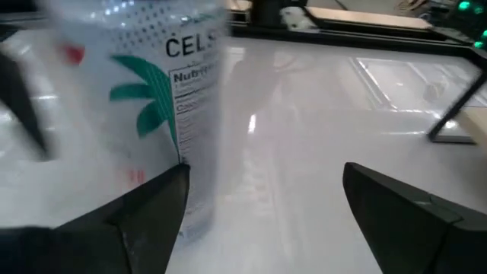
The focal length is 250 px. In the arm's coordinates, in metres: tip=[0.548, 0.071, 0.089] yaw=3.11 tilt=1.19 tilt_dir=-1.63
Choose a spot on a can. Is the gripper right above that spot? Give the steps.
Can: at (144, 114)
Where the gripper would land: (247, 255)
Offset right in the image ≈ -0.050 m
Offset up in the image ≈ 0.004 m
Image right, in the arm's axes = (cos(yaw), sin(yaw)) = (cos(3.11), sin(3.11)) = (-1.000, 0.032)
Image up, in the arm's axes = (-sin(yaw), cos(yaw)) = (-0.032, -1.000)
Move = offset right × image right + offset up × image up = -0.050 × (-1.000, 0.032) + 0.004 × (-0.032, -1.000) = (0.050, -0.006) m
New position = tip + move = (0.548, 0.071) + (0.050, -0.006) = (0.598, 0.065) m
Distance to move = √(0.050² + (-0.006)²) = 0.050 m
Lined up (within 0.02 m)? 0.050 ≥ 0.02, so no
